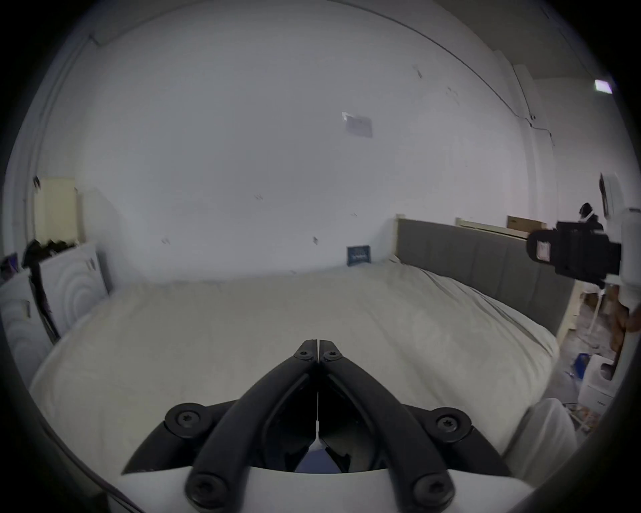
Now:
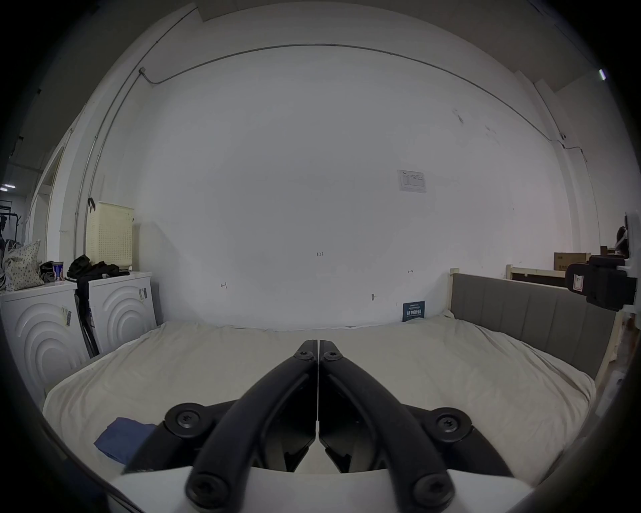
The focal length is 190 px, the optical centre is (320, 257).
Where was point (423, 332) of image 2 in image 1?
[369, 276]
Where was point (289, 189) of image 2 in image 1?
[228, 134]
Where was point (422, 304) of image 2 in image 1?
[367, 248]
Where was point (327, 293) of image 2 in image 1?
[267, 237]
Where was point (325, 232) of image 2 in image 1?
[263, 175]
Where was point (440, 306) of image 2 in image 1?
[386, 251]
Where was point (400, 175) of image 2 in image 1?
[346, 119]
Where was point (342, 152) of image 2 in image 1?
[286, 96]
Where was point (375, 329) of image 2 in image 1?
[318, 272]
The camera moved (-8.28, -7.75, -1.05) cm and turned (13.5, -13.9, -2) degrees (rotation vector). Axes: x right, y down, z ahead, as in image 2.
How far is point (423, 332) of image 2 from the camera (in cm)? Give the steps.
Same point in image 1: (369, 276)
Lens distortion: too large to triangulate
Depth: about 91.0 cm
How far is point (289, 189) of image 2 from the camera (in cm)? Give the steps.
Same point in image 1: (228, 134)
Lens distortion: too large to triangulate
Depth: about 115.0 cm
